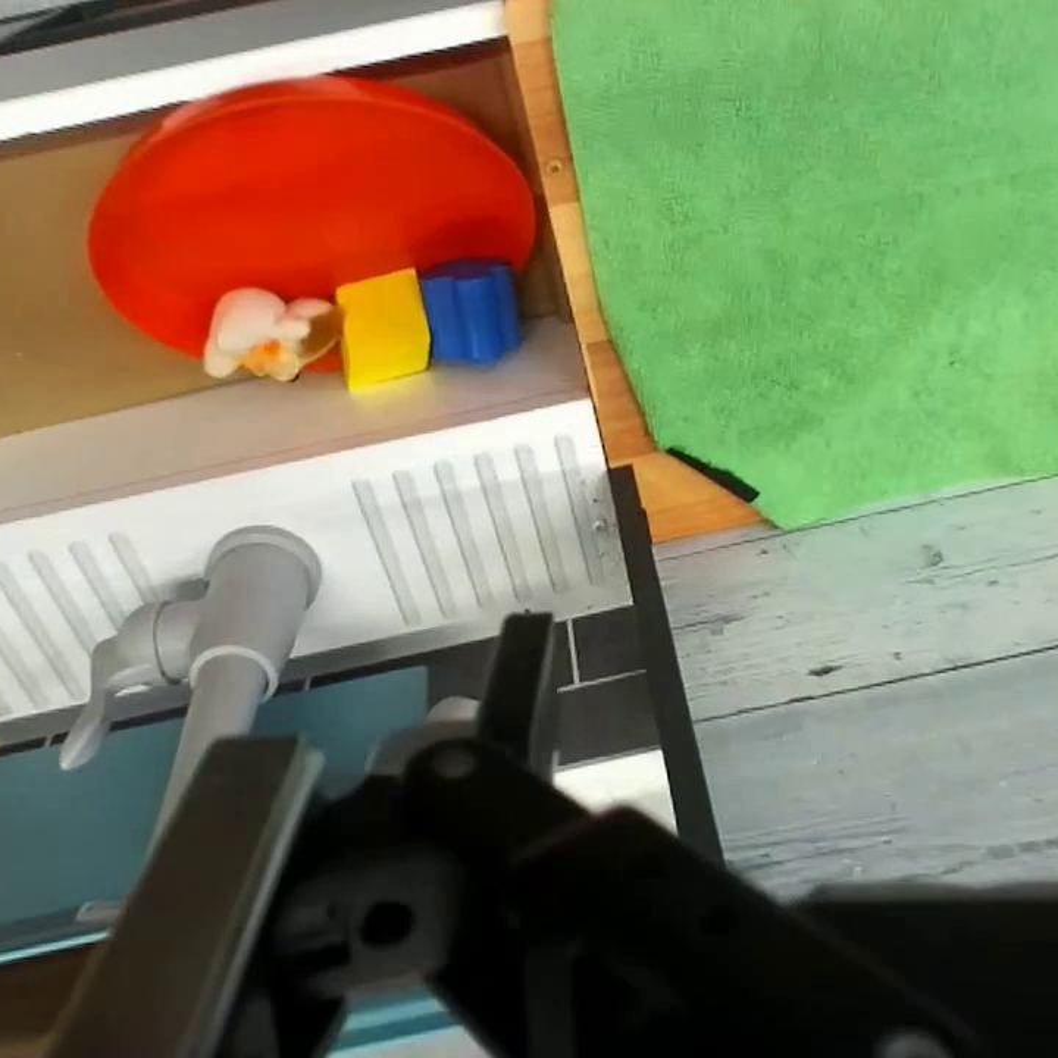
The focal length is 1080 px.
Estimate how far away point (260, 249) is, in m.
0.483
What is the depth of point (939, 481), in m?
0.562
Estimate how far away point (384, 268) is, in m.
0.513
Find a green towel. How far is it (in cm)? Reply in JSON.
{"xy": [927, 193], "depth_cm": 46.3}
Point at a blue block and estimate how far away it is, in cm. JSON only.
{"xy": [470, 306], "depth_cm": 50.1}
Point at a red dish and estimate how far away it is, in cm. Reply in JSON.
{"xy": [307, 185], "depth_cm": 45.9}
